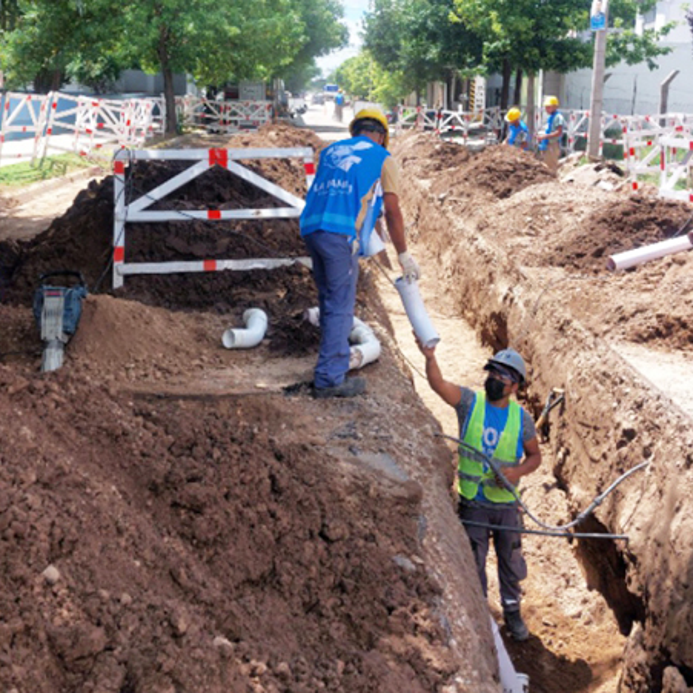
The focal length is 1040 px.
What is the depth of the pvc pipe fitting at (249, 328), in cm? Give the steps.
Endpoints: (226, 348), (264, 311)
Actual size ≈ 38.0 cm
Size in pixels = √((264 − 226)² + (348 − 311)²) = 53 px
Distance = focal length × actual size / size in pixels = 1040 × 38.0 / 53 = 745.7 cm
